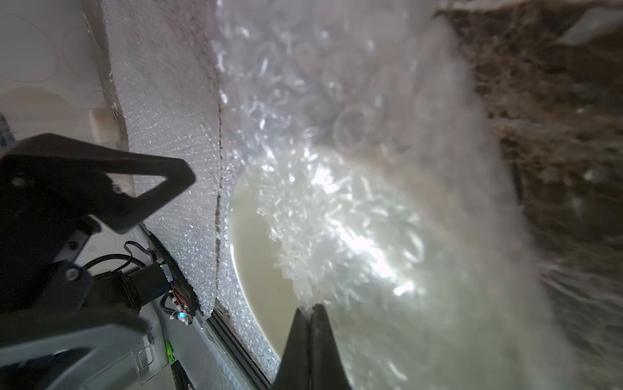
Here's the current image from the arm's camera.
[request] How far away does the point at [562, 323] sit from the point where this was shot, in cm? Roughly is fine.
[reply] 9cm
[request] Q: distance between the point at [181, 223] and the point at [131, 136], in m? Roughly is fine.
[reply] 0.18m
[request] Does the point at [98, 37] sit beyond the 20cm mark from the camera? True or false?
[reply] true
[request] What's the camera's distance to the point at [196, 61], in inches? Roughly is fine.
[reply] 8in
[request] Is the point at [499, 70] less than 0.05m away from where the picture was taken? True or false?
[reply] false
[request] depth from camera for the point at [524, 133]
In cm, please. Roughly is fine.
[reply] 8cm
